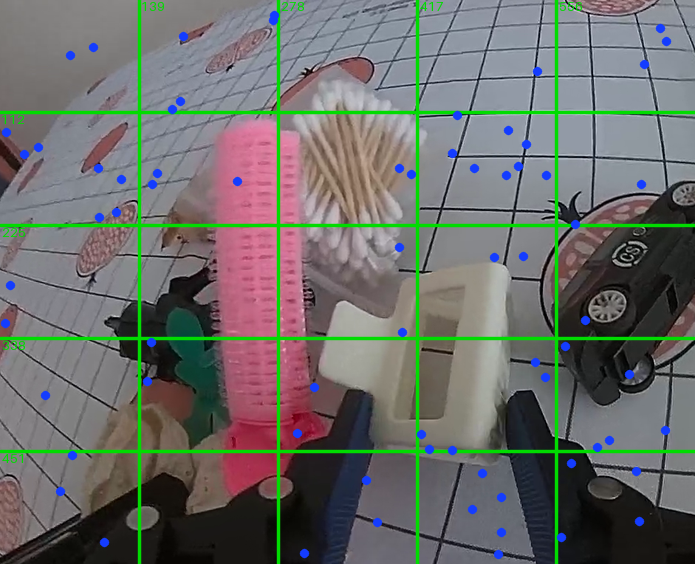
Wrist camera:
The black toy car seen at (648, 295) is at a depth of 94 mm.
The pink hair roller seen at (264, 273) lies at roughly 123 mm from the camera.
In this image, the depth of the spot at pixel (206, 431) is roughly 153 mm.
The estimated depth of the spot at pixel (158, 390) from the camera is 194 mm.
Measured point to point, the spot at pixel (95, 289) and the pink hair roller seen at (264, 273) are 210 mm apart.
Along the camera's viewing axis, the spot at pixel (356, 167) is 160 mm out.
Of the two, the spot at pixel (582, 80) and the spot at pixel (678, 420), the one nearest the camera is the spot at pixel (678, 420).
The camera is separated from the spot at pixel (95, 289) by 272 mm.
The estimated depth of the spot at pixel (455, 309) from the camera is 120 mm.
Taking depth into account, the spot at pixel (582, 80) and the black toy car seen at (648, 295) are 137 mm apart.
